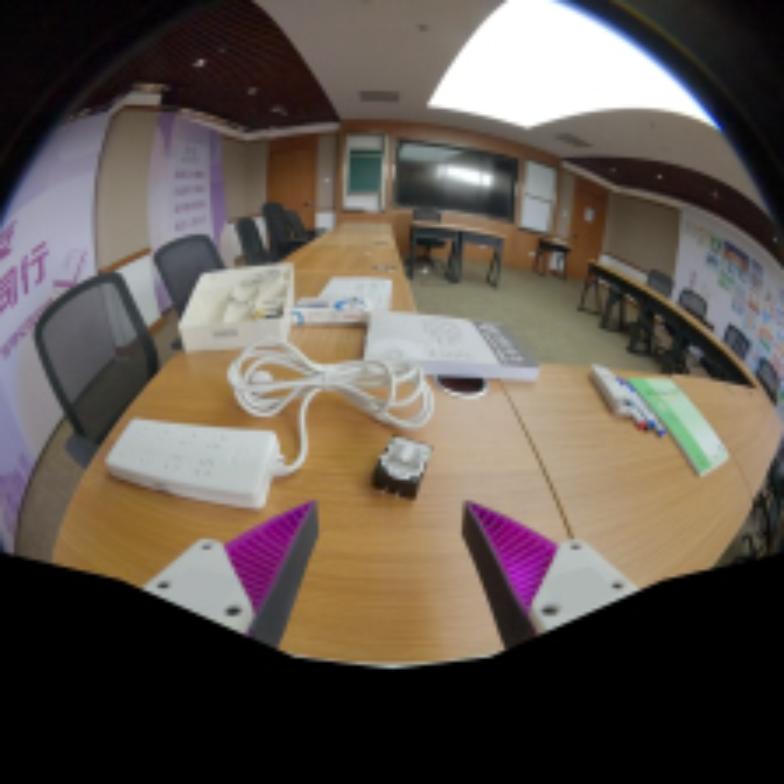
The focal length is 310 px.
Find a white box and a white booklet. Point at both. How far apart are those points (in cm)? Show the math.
White box: at (201, 327), depth: about 46.7 cm
White booklet: at (439, 344), depth: about 49.4 cm
Gap across the image: about 42.4 cm
Depth gap = 49.4 - 46.7 = 2.7 cm
Straight-line distance = sqrt(gap across the image^2 + depth gap^2) = sqrt(42.4^2 + 2.7^2) = 42.5 cm
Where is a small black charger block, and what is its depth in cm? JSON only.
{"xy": [400, 467], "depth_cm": 27.7}
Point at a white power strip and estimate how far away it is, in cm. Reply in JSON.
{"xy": [232, 467], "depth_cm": 25.7}
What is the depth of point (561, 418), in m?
0.40
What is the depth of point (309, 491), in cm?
27.9
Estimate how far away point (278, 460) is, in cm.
30.0
